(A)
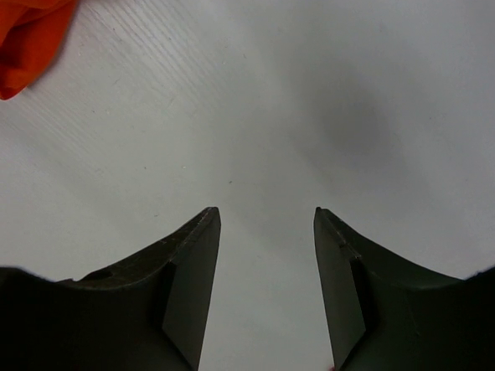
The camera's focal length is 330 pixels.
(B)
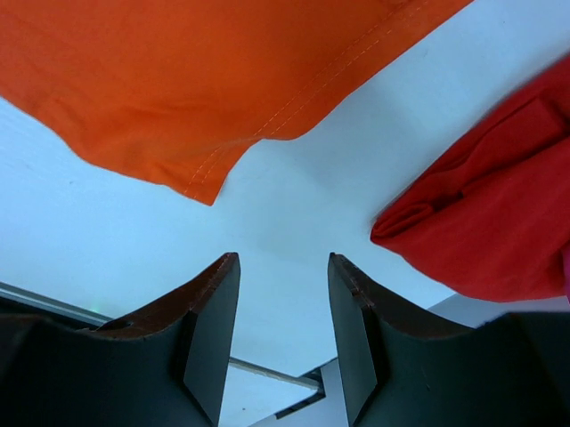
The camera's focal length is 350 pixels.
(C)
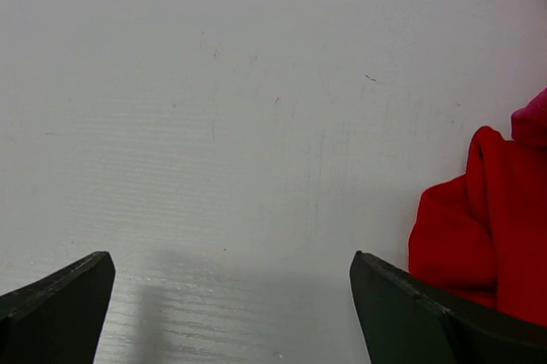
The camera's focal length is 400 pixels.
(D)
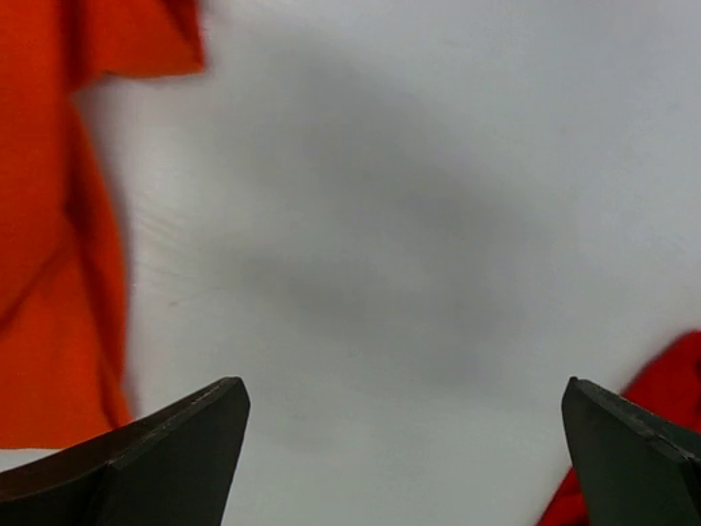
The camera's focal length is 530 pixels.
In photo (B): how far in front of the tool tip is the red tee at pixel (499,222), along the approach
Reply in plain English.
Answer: 5.8cm.
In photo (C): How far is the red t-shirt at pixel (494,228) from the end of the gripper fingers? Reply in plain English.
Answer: 10.8cm in a straight line.
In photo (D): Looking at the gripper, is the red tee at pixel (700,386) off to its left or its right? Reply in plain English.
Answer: Right, no doubt.
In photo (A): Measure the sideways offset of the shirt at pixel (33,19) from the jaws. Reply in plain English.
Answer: Roughly 13.0cm left.
